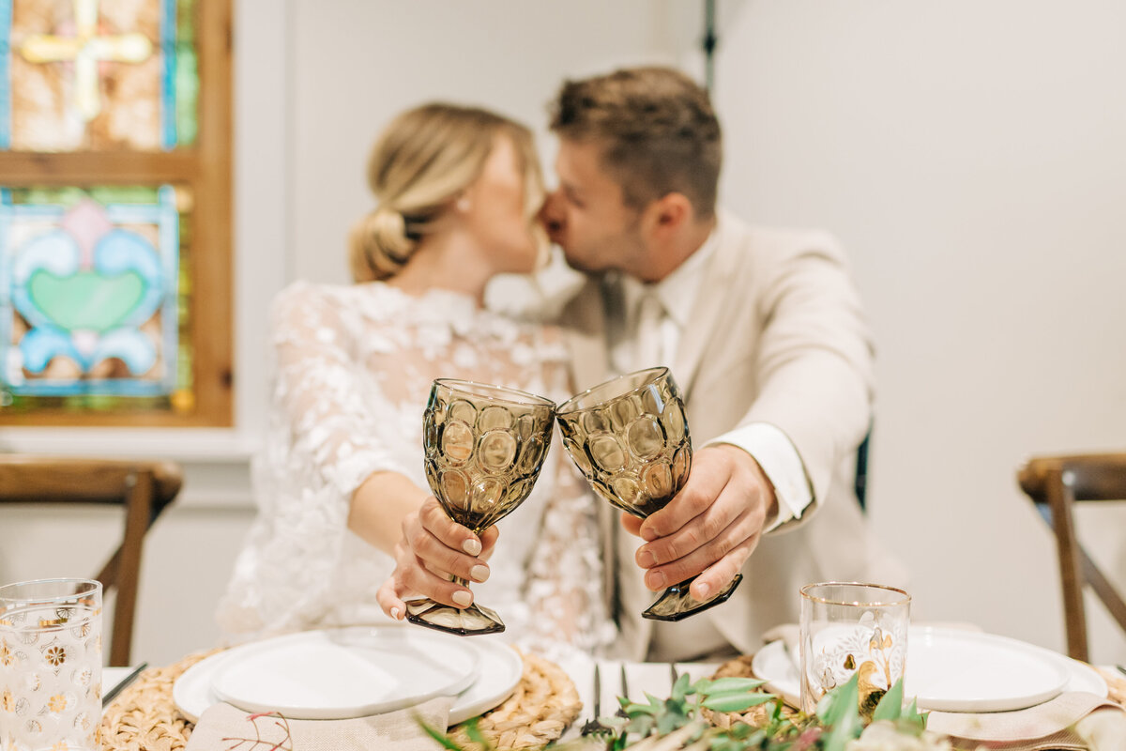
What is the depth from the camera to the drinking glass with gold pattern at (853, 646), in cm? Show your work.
Edges: (865, 583), (866, 714)
Real size across the line of sight: about 8.2 cm
Size in the image = sqrt((866 - 865)^2 + (714 - 583)^2) = 131 px
Focal length: about 830 px
Depth = focal length * real size / size in the image = 830 * 8.2 / 131 = 52.0 cm
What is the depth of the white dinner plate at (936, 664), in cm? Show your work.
Edges: (752, 662), (1106, 682)
Real size across the line of sight: about 28.4 cm
Size in the image = sqrt((1106 - 752)^2 + (682 - 662)^2) = 355 px
Depth = focal length * real size / size in the image = 830 * 28.4 / 355 = 66.4 cm
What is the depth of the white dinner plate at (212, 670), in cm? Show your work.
Edges: (181, 677), (520, 679)
Real size across the line of sight: about 27.0 cm
Size in the image = sqrt((520 - 181)^2 + (679 - 677)^2) = 339 px
Depth = focal length * real size / size in the image = 830 * 27.0 / 339 = 66.1 cm
